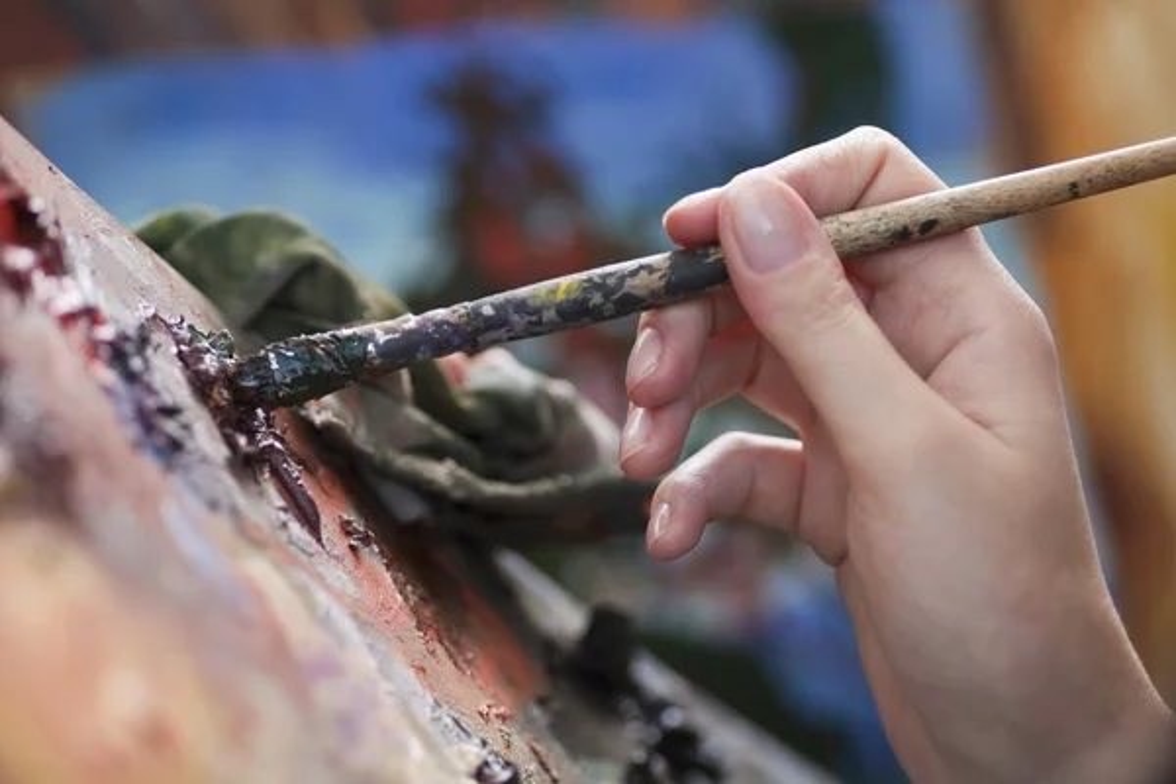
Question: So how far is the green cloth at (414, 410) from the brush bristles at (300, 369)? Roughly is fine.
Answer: The vector from the green cloth at (414, 410) to the brush bristles at (300, 369) has a length of 7 centimeters.

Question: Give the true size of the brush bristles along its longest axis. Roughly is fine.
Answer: Based on the photo, the length of the brush bristles is estimated at 3 centimeters.

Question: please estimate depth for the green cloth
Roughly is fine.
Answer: Looking through the camera, the green cloth is about 39 centimeters away.

